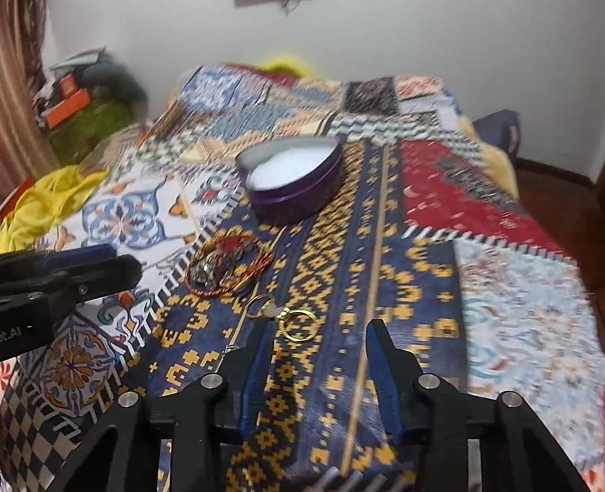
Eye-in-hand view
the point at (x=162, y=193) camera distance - 281 mm
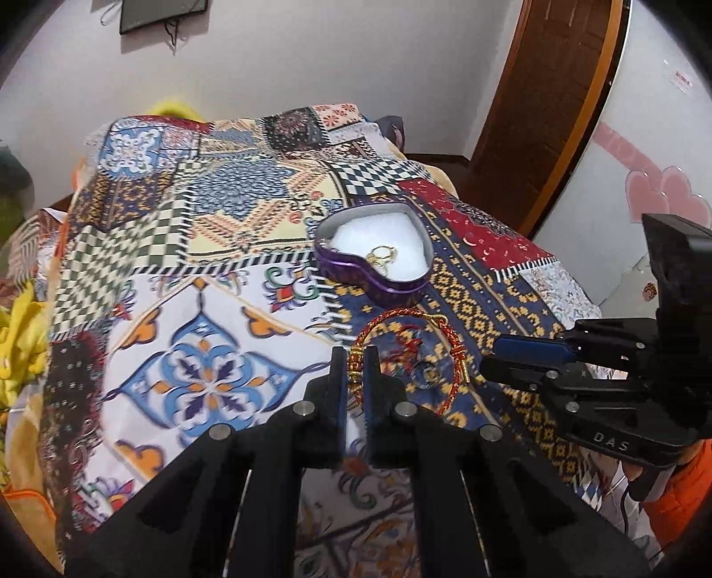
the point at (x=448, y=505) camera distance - 43 mm
